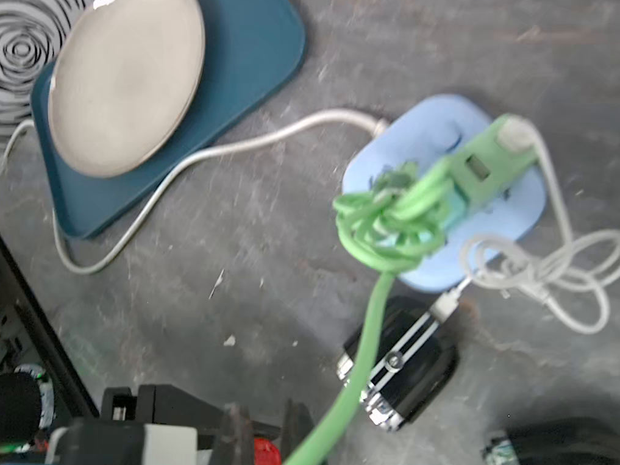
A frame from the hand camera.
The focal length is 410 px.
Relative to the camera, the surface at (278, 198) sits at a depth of 33.3 centimetres.
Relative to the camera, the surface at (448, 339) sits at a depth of 26.0 centimetres.
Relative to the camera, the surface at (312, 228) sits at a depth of 32.0 centimetres.
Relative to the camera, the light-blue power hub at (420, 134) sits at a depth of 27.9 centimetres.
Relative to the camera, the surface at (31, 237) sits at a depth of 42.8 centimetres.
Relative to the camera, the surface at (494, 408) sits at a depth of 26.9 centimetres.
